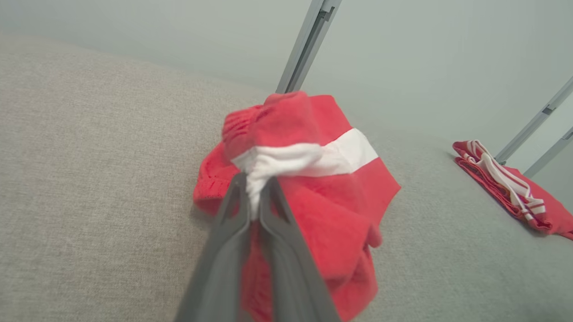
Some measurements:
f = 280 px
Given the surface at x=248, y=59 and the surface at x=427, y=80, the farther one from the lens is the surface at x=427, y=80.
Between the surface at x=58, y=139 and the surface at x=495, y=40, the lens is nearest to the surface at x=58, y=139.
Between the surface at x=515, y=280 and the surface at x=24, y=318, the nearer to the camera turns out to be the surface at x=24, y=318.
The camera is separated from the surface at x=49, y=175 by 168 millimeters.
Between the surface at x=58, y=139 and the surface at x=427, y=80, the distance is 956 millimeters.
